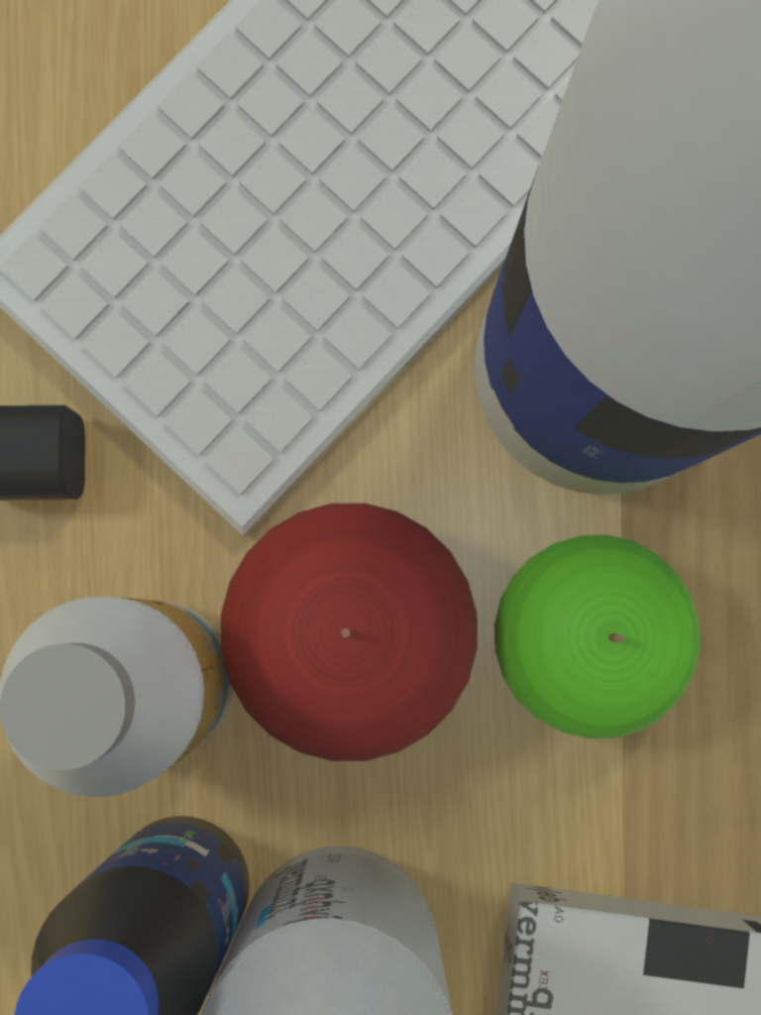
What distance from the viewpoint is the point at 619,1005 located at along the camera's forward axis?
0.41 m

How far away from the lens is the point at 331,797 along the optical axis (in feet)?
1.44

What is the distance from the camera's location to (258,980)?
1.008ft

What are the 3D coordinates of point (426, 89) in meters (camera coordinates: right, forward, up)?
(0.016, 0.442, 0.141)

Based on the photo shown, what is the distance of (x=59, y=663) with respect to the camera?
1.030ft

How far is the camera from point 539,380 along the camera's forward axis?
33.4 cm

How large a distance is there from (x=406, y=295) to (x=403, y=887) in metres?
0.19

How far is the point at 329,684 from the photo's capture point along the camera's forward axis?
0.37 m

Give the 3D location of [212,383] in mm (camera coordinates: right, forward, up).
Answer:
(-56, 434, 41)

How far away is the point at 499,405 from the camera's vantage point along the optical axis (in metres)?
0.41

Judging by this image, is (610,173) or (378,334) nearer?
(610,173)

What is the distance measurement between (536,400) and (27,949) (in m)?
0.25

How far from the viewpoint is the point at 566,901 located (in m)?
0.42

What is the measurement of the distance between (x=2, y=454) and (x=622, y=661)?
0.666ft

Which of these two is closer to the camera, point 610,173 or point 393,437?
point 610,173

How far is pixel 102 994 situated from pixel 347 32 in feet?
1.03

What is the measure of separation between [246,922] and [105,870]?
1.99 inches

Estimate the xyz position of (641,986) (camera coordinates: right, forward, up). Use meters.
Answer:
(0.081, 0.406, -0.148)

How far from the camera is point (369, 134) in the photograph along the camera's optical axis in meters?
0.44

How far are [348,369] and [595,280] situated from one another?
7.94 inches
